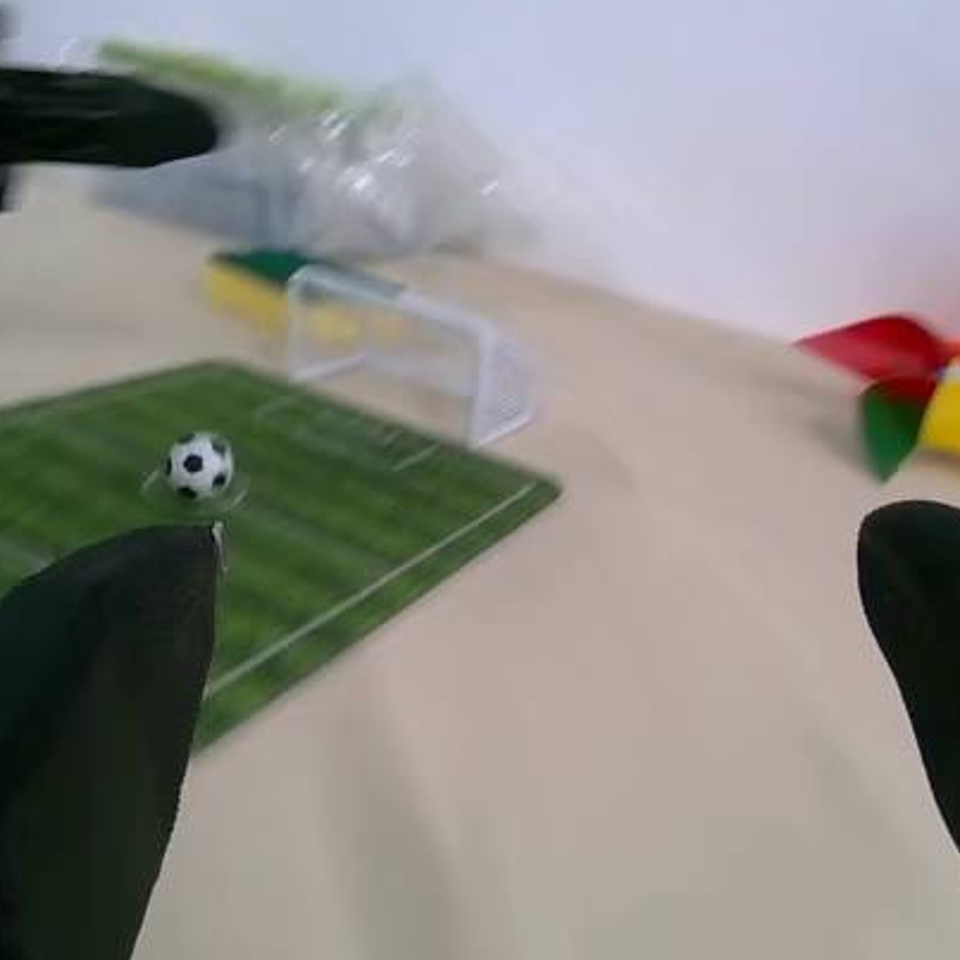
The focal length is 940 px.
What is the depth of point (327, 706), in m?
0.25
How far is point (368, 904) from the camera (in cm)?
19.1
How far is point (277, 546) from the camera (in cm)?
31.5
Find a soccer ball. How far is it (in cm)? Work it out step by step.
Location: (201, 463)
Opposite edges: (165, 465), (232, 465)
Span in the image = 232 - 165 = 67 px
Real span: about 2.4 cm
Depth = focal length * real span / span in the image = 940 * 2.4 / 67 = 33.7 cm
